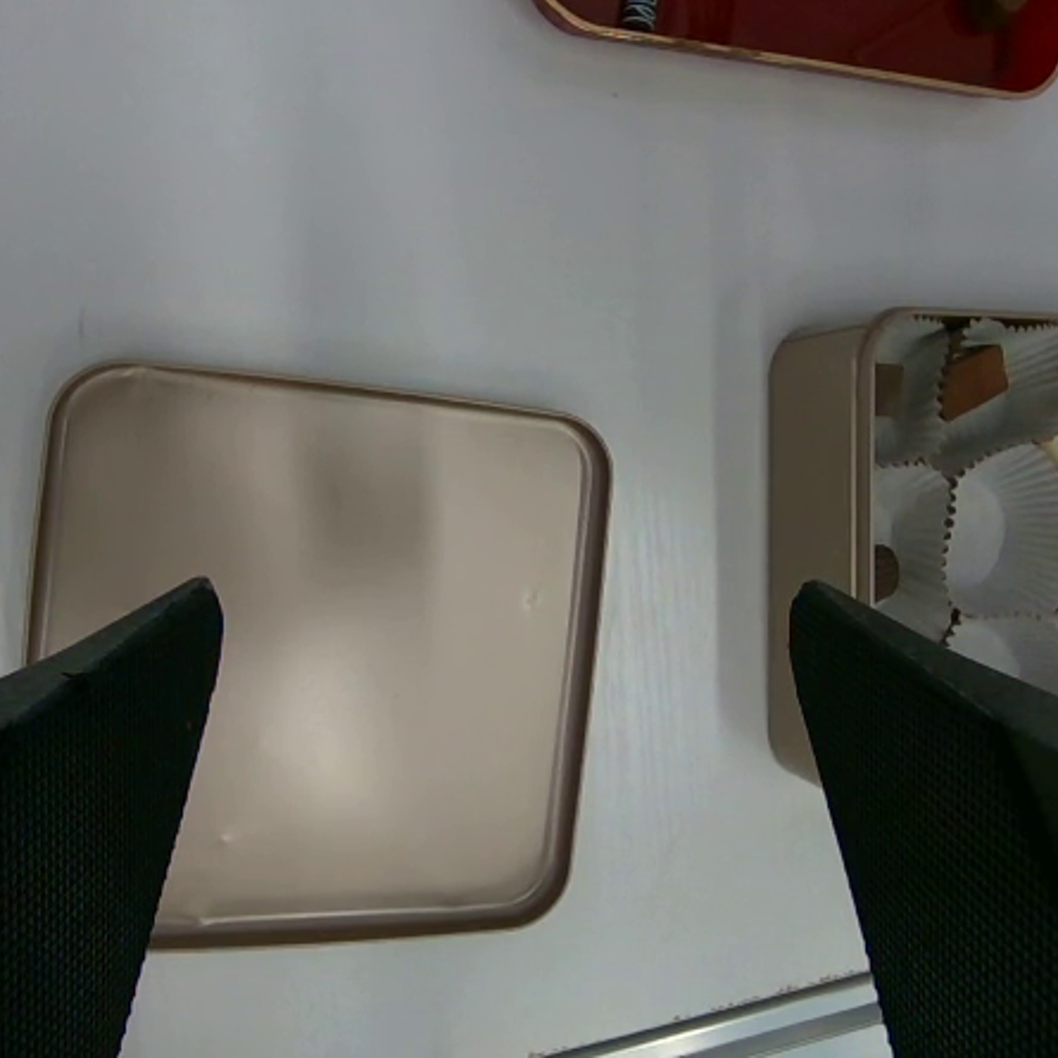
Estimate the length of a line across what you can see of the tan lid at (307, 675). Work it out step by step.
Actual size ≈ 18.9 cm
Opposite edges: (281, 943), (336, 387)
Size in pixels = √((336 − 281)² + (943 − 387)²) = 559 px
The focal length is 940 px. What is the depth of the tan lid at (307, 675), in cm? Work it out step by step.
Distance = focal length × actual size ÷ size in pixels = 940 × 18.9 ÷ 559 = 31.8 cm
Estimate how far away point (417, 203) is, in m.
0.322
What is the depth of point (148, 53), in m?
0.293
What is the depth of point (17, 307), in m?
0.284
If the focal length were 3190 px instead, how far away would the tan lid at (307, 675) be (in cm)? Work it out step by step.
Distance = focal length × actual size ÷ size in pixels = 3190 × 18.9 ÷ 559 = 107.9 cm
